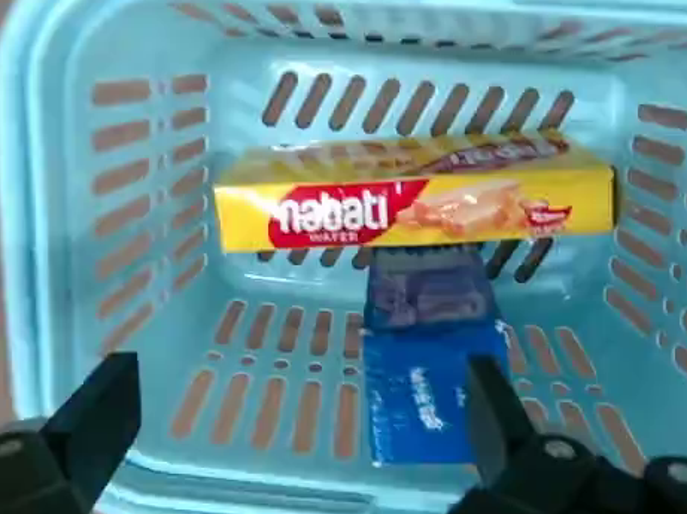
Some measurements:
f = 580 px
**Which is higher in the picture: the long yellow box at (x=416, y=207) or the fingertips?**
the long yellow box at (x=416, y=207)

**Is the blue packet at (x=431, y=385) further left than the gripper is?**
no

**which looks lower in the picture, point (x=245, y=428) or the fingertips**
point (x=245, y=428)

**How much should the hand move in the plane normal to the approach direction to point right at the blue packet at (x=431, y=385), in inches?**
right: 1.7 in / down: 1.4 in

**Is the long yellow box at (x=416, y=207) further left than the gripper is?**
no

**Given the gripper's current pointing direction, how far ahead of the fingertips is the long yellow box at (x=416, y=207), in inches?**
approx. 5.3 in

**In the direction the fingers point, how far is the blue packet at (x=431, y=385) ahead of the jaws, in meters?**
approx. 0.059 m

